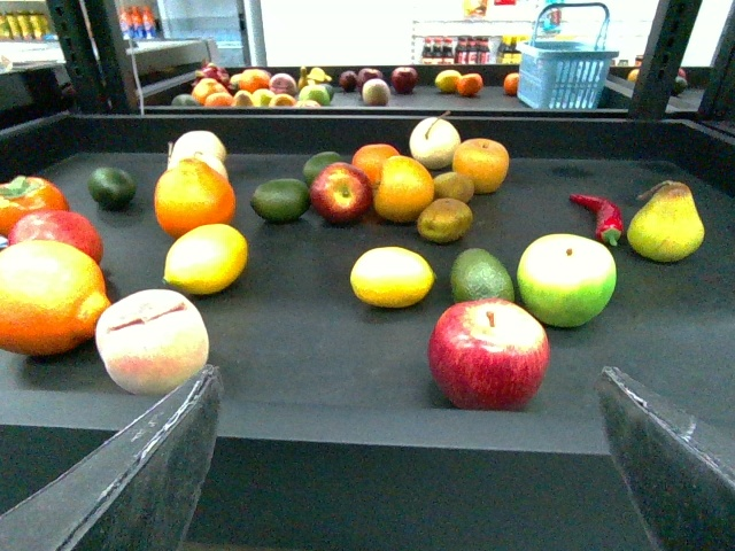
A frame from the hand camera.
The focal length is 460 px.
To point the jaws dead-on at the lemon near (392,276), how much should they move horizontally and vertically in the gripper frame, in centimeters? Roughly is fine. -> 1 to the right; 15 down
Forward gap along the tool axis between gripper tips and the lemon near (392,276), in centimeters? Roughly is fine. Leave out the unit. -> 31
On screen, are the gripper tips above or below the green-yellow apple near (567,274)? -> below
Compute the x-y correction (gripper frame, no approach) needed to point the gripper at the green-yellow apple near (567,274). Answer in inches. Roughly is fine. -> 7 to the right; 5 down
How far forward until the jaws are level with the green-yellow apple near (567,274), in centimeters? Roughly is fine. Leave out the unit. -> 27
